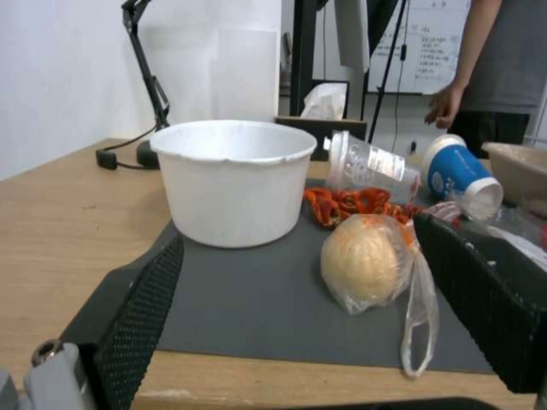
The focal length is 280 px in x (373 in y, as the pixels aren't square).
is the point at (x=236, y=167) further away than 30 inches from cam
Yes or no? No.
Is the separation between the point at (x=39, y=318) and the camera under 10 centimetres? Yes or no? No.
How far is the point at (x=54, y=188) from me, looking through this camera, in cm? The camera is 48.6 centimetres from the point at (x=54, y=188).
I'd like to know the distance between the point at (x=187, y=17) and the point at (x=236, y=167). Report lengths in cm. Looks like 56.7 centimetres.
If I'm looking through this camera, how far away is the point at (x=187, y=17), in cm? The point at (x=187, y=17) sits about 71.4 centimetres away.
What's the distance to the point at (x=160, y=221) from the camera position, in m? 0.404 metres, roughly.
